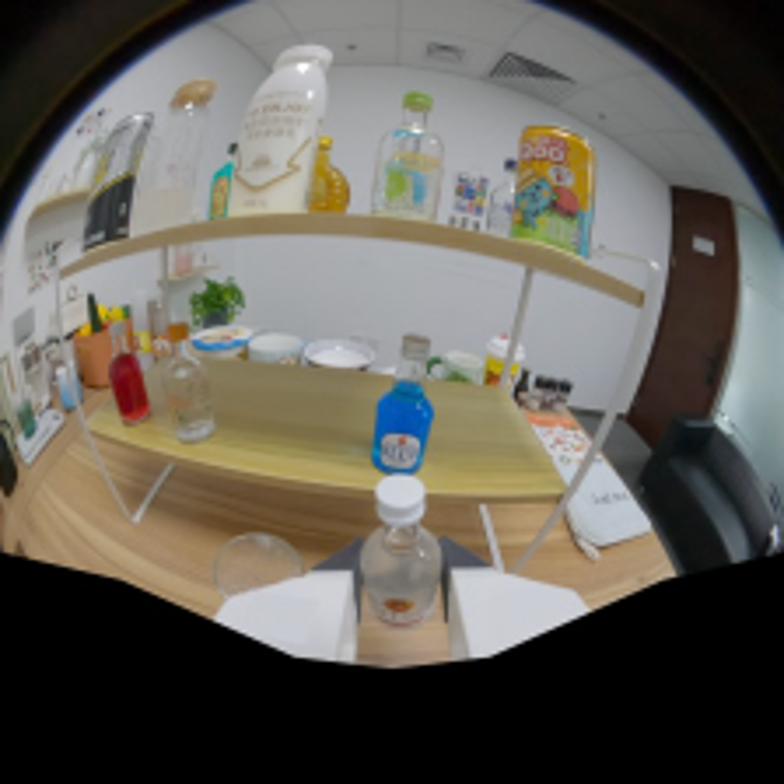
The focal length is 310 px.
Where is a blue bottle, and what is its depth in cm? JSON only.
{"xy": [404, 414], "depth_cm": 19.8}
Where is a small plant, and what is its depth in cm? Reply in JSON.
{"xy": [225, 299], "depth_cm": 123.5}
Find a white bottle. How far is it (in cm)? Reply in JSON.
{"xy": [397, 561], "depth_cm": 9.5}
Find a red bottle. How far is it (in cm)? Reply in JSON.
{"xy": [134, 390], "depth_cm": 20.5}
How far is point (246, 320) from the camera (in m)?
1.985
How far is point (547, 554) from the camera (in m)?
0.326
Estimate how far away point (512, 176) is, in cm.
21.2
